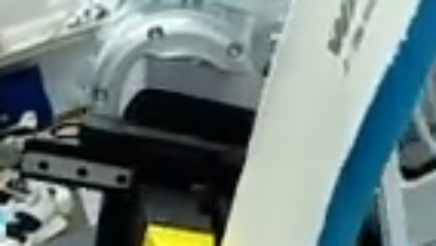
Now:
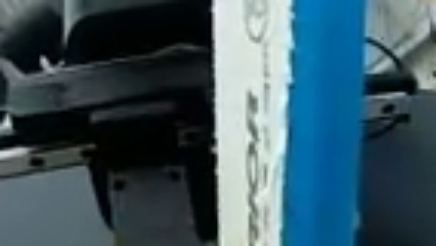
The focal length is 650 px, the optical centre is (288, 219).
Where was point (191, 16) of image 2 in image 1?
out of view
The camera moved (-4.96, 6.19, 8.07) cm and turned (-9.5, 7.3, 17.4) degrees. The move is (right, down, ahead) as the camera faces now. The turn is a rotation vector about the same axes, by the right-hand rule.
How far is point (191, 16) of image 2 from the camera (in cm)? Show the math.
Same point in image 1: out of view, so can't triangulate
Depth ≈ 17.5 cm
